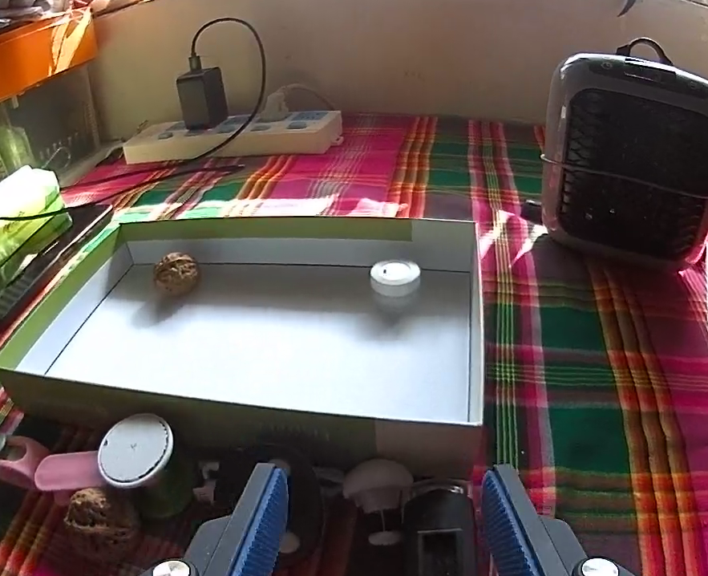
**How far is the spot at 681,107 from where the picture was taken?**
22.0 centimeters

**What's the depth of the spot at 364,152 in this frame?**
47.5 centimeters

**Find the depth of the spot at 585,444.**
18.6 centimeters

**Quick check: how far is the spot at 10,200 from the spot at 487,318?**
42.1 centimeters

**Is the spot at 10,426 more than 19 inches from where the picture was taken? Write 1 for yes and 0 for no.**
0

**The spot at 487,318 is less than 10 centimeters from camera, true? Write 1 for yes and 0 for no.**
0

